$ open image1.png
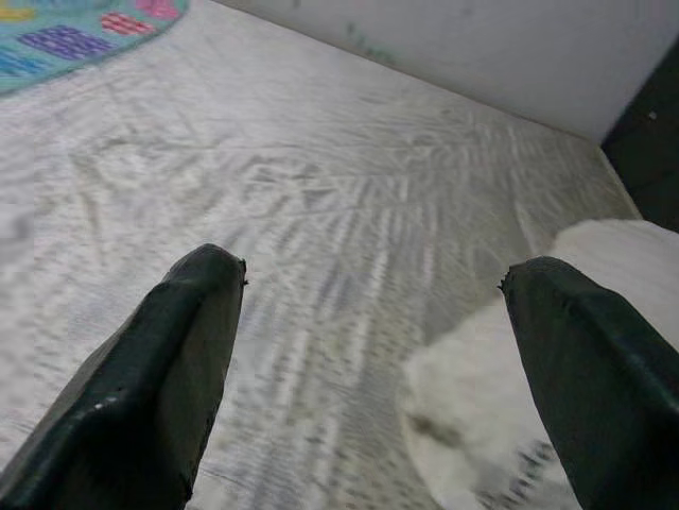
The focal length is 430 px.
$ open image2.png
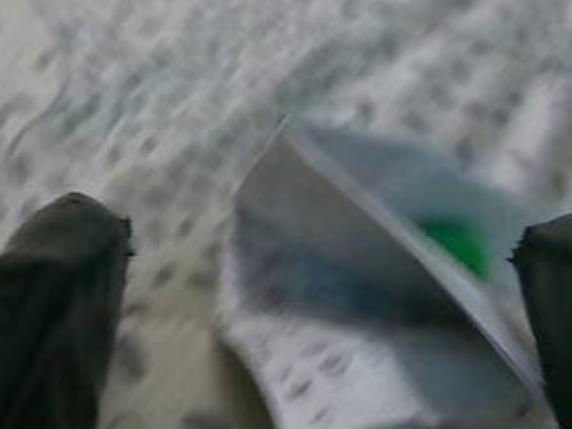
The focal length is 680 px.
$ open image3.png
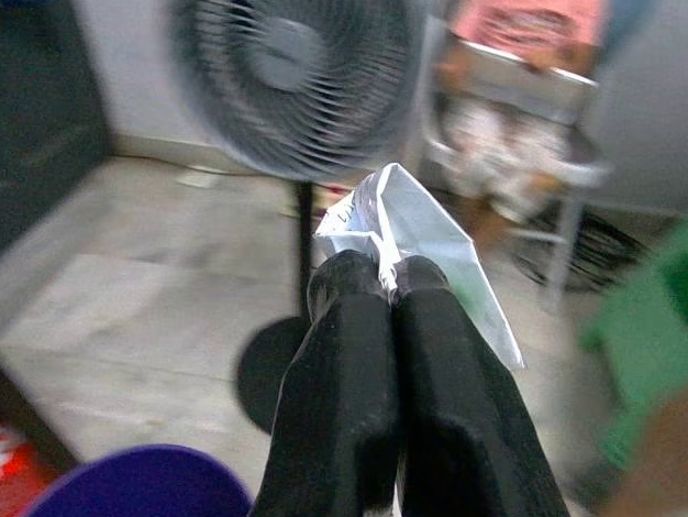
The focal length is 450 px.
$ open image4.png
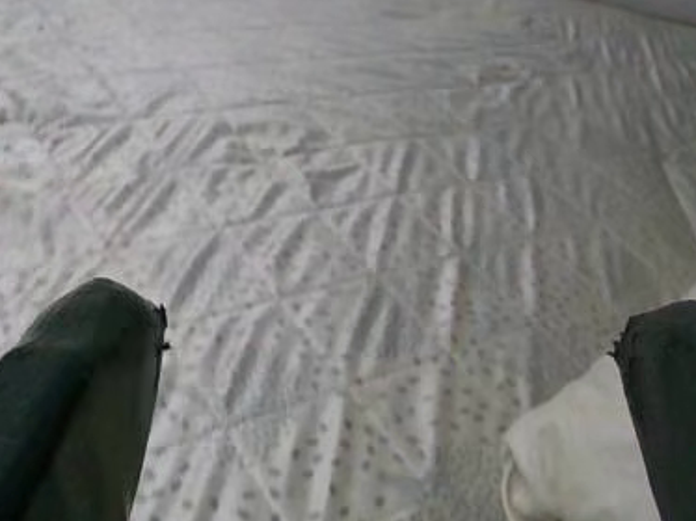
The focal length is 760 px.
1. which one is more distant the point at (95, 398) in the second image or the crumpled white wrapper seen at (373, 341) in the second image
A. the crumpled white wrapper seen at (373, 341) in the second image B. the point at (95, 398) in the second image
A
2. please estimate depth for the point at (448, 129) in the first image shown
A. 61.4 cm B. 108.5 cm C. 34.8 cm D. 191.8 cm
B
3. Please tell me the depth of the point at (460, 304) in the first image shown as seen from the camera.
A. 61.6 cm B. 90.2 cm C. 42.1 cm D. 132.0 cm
A
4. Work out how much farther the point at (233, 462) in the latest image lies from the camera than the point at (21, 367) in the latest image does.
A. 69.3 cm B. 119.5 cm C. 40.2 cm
C
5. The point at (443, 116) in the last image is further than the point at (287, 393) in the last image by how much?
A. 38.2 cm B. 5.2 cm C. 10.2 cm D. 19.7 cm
A
